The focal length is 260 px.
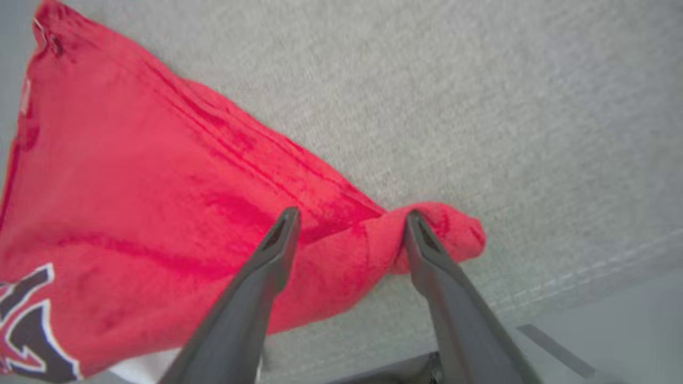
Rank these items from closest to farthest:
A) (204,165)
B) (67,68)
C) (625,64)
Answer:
1. (625,64)
2. (204,165)
3. (67,68)

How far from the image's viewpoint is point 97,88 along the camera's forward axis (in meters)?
0.168

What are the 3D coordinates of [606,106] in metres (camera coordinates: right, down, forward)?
(0.098, -0.031, 0.091)

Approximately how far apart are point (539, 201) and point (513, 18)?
74 mm

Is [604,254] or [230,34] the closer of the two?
[604,254]

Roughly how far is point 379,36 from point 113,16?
199 mm

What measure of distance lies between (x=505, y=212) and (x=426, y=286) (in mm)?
51

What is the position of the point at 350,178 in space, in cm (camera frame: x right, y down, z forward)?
(0.5, -0.6, 12.2)

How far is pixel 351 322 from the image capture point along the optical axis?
5.06 inches

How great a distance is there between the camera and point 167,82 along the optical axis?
0.494ft

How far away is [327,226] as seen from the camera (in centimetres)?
11.9

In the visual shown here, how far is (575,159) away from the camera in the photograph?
0.312 ft

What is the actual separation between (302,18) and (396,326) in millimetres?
158

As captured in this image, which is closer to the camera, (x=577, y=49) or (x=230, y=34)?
(x=577, y=49)

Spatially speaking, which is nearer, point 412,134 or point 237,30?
point 412,134

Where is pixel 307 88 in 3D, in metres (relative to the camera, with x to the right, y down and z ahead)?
(-0.016, -0.050, 0.128)

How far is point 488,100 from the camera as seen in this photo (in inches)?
4.11

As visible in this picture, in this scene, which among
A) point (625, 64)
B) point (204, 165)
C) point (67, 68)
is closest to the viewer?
point (625, 64)

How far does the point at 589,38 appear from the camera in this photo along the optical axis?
9.3 cm

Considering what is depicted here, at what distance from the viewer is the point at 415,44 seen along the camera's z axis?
0.114 metres

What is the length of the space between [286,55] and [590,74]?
12.9 cm

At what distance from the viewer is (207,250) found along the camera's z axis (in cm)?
14.0

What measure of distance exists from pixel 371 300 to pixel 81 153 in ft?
0.683
